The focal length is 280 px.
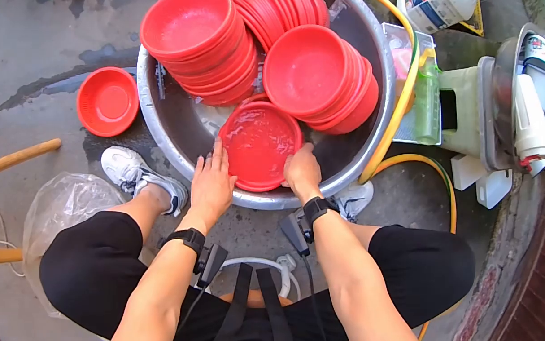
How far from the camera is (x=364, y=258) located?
0.321 m

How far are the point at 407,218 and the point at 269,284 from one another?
515mm

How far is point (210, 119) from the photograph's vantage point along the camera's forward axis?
2.090 feet

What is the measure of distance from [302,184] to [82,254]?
1.136ft

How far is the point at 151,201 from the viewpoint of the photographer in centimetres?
53.0

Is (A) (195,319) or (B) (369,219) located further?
(B) (369,219)

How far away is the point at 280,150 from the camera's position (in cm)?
57.7

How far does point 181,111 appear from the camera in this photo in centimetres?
53.3

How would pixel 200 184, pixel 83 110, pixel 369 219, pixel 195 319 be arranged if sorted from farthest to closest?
pixel 369 219
pixel 83 110
pixel 200 184
pixel 195 319

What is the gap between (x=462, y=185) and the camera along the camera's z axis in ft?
2.559

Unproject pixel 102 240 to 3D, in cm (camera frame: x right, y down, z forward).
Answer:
(-21.6, 9.0, 29.8)

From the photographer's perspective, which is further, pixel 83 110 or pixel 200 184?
pixel 83 110

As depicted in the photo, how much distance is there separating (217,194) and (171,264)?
0.609 ft

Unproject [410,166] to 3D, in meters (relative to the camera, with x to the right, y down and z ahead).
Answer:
(0.429, -0.016, 0.777)

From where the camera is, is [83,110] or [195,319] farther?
[83,110]

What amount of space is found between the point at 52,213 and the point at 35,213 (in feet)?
0.184

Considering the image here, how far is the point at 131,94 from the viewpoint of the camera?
616 mm

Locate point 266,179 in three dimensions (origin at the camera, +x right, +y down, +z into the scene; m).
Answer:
(-0.013, 0.019, 0.582)

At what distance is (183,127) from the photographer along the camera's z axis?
54.7 centimetres

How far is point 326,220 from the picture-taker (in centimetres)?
38.4

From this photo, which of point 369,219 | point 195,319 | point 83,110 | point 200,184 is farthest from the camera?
point 369,219

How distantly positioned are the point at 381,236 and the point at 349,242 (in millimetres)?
165

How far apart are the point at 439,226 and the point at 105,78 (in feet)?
3.676
